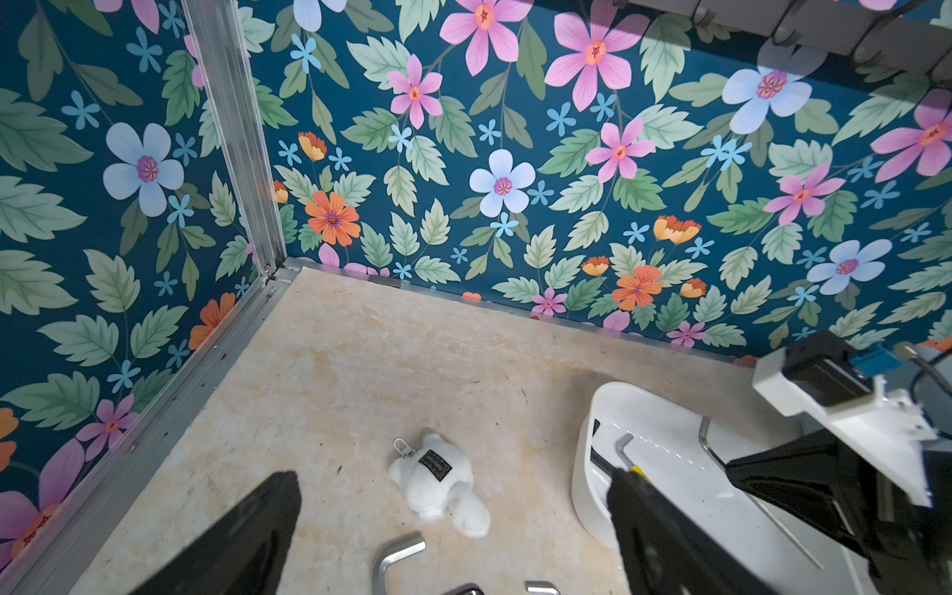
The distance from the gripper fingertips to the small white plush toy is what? 0.245 m.
